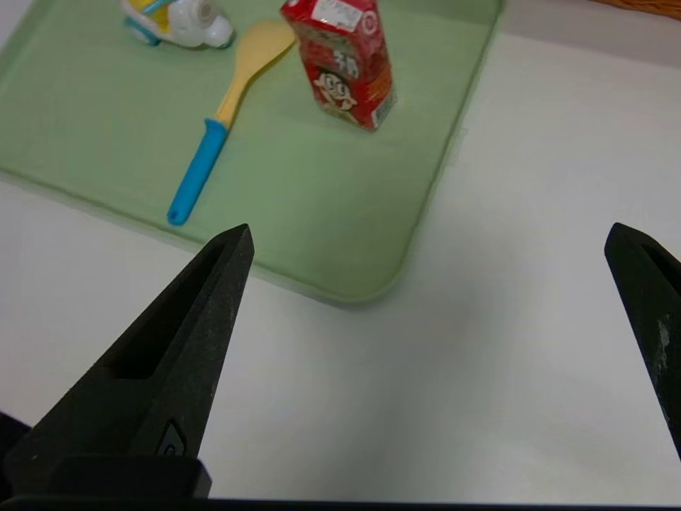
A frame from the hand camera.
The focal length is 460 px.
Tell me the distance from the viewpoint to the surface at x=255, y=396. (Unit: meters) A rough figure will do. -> It's roughly 0.28 meters from the lens.
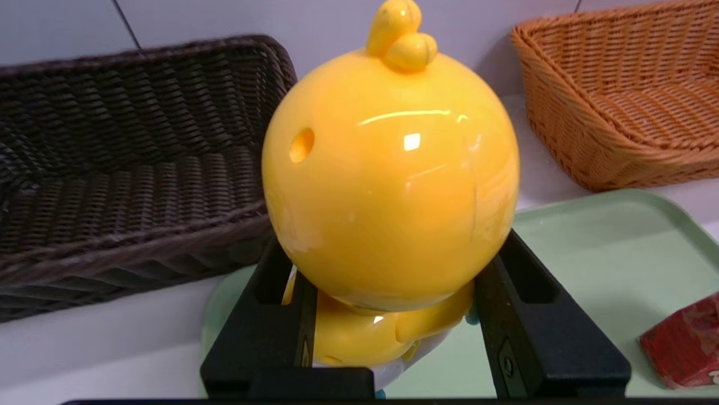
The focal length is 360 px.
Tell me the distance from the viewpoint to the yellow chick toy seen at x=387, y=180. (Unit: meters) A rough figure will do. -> It's roughly 0.07 meters from the lens.
